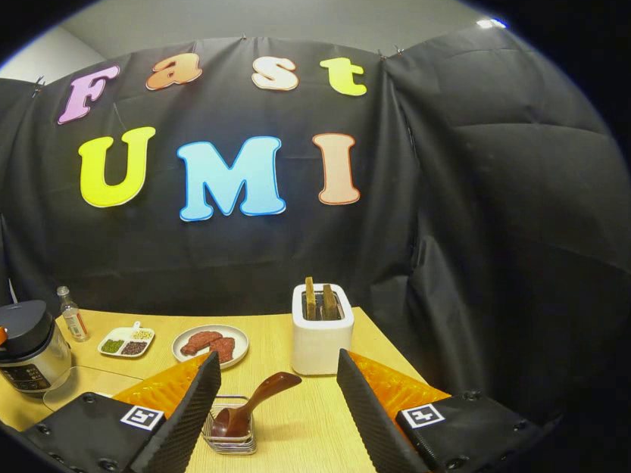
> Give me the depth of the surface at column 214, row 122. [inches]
About 28.5 in.
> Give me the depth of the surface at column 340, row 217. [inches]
About 35.0 in.
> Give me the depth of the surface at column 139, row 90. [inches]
About 23.7 in.
